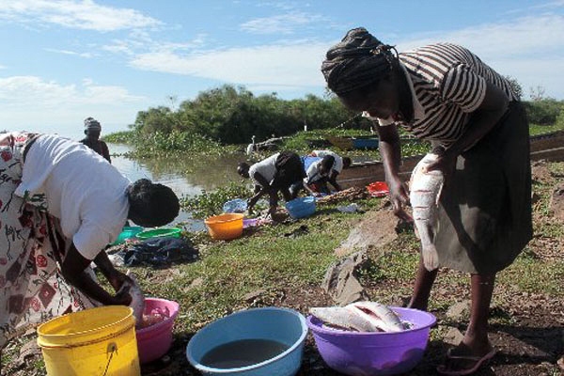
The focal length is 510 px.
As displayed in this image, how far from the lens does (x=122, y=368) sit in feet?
7.98

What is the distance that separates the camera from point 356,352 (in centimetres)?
241

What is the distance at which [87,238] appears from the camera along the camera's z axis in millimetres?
2406

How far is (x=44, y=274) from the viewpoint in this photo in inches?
115

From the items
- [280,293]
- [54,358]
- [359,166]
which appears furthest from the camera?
[359,166]

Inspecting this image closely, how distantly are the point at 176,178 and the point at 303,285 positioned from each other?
13.1 meters

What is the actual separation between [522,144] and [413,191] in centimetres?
55

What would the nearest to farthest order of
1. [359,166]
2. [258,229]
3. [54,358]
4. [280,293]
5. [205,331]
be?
[54,358] → [205,331] → [280,293] → [258,229] → [359,166]

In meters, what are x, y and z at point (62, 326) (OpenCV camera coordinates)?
(-1.13, 0.72, 2.65)

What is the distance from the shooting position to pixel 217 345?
2.90 metres

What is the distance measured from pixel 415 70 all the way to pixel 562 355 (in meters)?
1.61

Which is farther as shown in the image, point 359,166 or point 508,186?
point 359,166

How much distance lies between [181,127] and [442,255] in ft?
103

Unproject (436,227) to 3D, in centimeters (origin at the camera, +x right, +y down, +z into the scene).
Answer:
(82, 21, 273)

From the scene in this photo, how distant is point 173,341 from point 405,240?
2519mm

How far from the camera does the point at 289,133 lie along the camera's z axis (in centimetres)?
3306

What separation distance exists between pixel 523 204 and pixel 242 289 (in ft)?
7.63

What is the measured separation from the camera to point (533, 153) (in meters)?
12.5

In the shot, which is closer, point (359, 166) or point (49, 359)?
point (49, 359)

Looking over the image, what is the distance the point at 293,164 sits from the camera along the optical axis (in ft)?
26.6

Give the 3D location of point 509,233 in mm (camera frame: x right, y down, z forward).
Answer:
(1084, 218, 2451)

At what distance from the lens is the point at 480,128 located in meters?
2.29

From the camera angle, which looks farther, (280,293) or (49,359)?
(280,293)
